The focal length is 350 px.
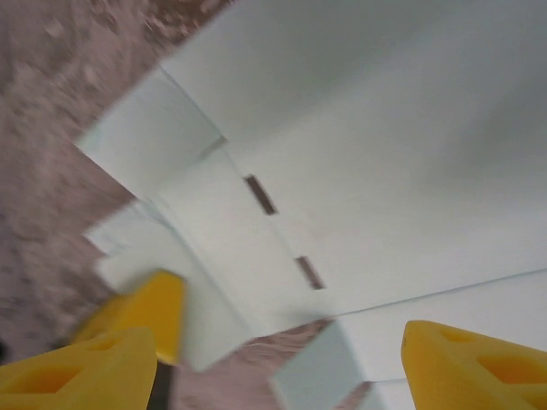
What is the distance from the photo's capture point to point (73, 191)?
390 mm

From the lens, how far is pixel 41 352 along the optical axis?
0.56 meters

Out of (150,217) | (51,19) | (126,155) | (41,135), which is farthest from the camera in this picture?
(41,135)

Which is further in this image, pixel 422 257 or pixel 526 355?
pixel 422 257

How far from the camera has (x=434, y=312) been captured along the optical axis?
159 mm

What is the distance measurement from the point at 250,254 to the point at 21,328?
566 millimetres

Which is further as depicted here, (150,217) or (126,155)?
(150,217)

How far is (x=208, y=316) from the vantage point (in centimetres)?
18.7

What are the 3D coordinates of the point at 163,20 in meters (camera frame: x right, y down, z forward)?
(-0.077, -0.130, 0.246)

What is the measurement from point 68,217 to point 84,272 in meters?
0.07

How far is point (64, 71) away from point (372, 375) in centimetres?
37.4

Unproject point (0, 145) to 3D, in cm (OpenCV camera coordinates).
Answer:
(-38.5, -8.4, 49.4)

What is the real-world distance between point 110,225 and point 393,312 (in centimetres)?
14.1

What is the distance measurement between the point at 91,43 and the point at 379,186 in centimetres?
28.6

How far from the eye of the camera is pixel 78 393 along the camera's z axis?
0.200 feet

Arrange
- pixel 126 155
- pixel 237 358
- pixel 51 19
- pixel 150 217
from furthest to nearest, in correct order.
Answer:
pixel 51 19 → pixel 237 358 → pixel 150 217 → pixel 126 155

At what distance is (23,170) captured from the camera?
46.5 cm

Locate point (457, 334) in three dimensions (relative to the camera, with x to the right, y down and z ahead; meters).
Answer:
(0.043, 0.030, 0.081)

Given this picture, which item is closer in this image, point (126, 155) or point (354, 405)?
point (126, 155)

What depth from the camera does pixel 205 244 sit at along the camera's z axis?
175 mm

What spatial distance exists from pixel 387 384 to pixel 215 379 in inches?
6.94

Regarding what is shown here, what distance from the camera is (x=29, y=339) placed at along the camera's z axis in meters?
0.55

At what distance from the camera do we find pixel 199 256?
17.8 cm
